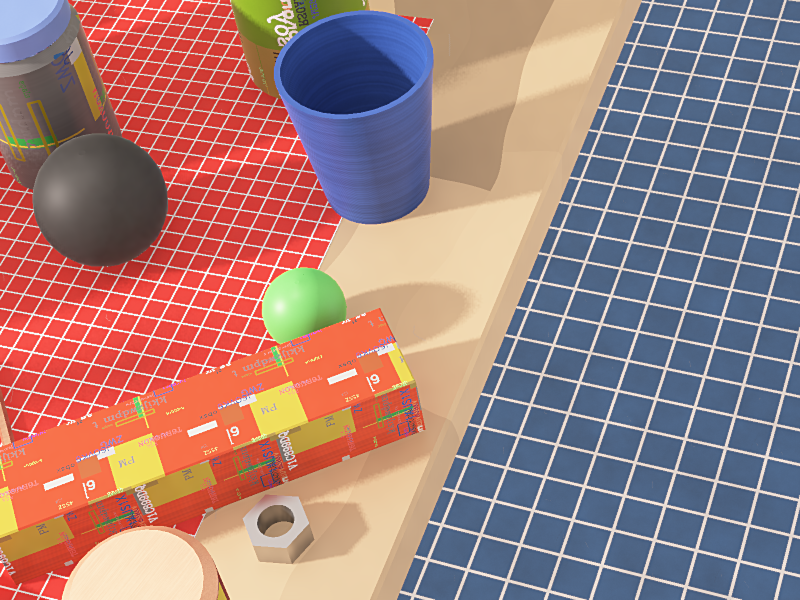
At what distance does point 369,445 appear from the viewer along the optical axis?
688 millimetres

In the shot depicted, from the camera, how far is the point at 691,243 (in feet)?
5.665

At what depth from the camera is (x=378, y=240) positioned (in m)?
0.774

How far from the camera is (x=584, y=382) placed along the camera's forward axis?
162.2 cm

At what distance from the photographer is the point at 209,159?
82.8 cm

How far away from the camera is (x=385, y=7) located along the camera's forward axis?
0.892 m

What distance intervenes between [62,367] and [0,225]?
11.1 centimetres

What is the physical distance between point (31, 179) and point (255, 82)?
0.438 ft

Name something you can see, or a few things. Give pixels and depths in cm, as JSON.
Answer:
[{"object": "nut", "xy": [272, 515], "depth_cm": 66.9}, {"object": "cup", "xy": [360, 77], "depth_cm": 78.2}]

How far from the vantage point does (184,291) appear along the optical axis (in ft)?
2.522

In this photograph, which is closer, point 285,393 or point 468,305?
point 285,393

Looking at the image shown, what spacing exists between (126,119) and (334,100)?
140 millimetres

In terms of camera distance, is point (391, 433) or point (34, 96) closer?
point (391, 433)

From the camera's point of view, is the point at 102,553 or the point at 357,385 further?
the point at 357,385

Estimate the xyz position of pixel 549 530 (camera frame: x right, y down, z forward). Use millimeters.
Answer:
(147, 227, 1512)

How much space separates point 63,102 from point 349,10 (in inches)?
6.14

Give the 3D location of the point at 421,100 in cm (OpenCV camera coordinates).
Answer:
(1.0, -9.4, 72.6)

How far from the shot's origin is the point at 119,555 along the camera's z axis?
0.514m
